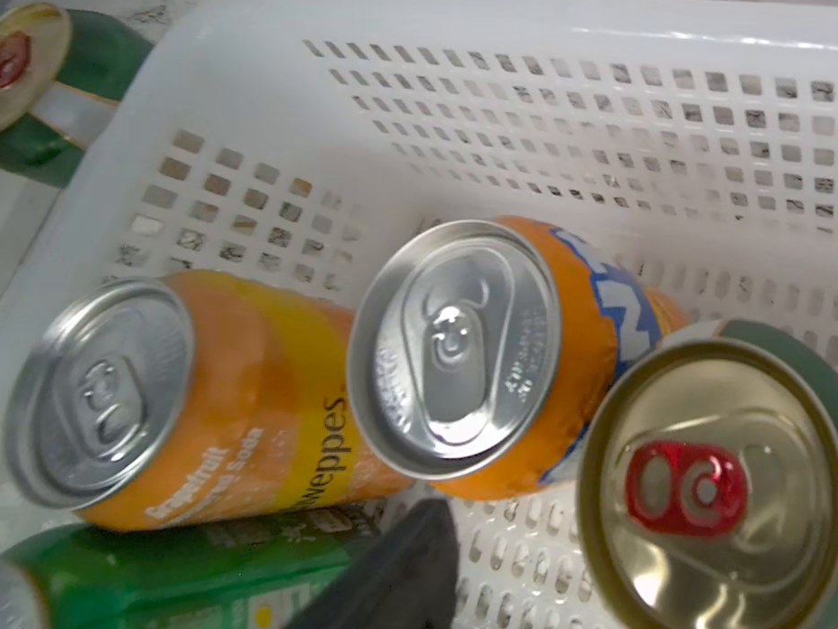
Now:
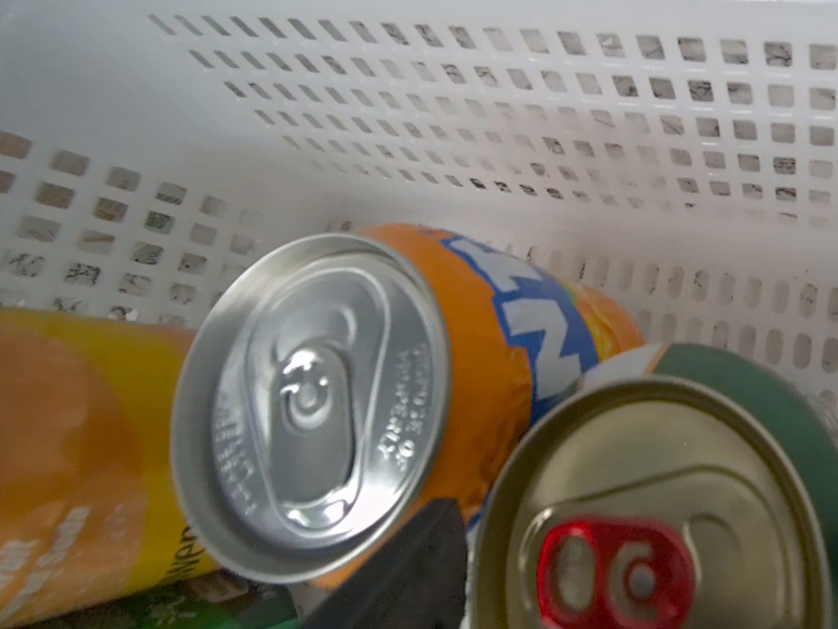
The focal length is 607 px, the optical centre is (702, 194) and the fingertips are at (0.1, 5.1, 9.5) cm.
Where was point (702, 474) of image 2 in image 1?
[754, 415]
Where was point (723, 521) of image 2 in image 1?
[770, 449]
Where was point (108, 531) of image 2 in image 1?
[272, 451]
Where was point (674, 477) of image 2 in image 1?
[732, 416]
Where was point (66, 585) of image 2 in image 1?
[240, 490]
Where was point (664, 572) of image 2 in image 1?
[723, 484]
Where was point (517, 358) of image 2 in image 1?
[607, 326]
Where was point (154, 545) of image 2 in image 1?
[298, 469]
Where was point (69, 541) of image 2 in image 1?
[248, 454]
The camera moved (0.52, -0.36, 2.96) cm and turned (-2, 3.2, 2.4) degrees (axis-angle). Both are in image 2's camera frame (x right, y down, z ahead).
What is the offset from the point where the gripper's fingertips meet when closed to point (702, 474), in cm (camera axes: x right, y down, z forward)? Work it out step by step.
Same point in image 1: (754, 415)
Lens distortion: small
Corrected for the turn = (754, 415) rotated by (2, -3.2, -2.4) degrees = (728, 389)
Disparity in y = 389 - 474 = -85 px
Pixels from centre = 389 - 194 = 195 px
Depth = (focal length * move down - pixels from centre * move ahead) / disparity = (607 * (-0.36) - 195 * 2.96) / (-85) = (-218.52 - 577.2) / (-85) = -795.72 / (-85) = 9.4 cm
Right of the camera ~ 0.0 cm
Down from the camera ~ 4.0 cm
Offset = (right, down, depth) - fingertips = (0.0, 4.0, 9.4) - (0.1, 5.1, 9.5) = (-0.1, -1.1, -0.1) cm
Between the fingers? yes
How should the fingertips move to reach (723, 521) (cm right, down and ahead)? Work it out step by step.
Same point in image 1: (770, 449)
Lens distortion: small
Corrected for the turn = (770, 449) rotated by (2, -3.2, -2.4) degrees = (745, 421)
Disparity in y = 421 - 521 = -100 px
Pixels from centre = 421 - 194 = 227 px
Depth = (focal length * move down - pixels from centre * move ahead) / disparity = (607 * (-0.36) - 227 * 2.96) / (-100) = (-218.52 - 671.92) / (-100) = -890.44 / (-100) = 8.9 cm
Right of the camera ~ 0.3 cm
Down from the camera ~ 4.5 cm
Offset = (right, down, depth) - fingertips = (0.3, 4.5, 8.9) - (0.1, 5.1, 9.5) = (0.2, -0.6, -0.6) cm
Between the fingers? yes
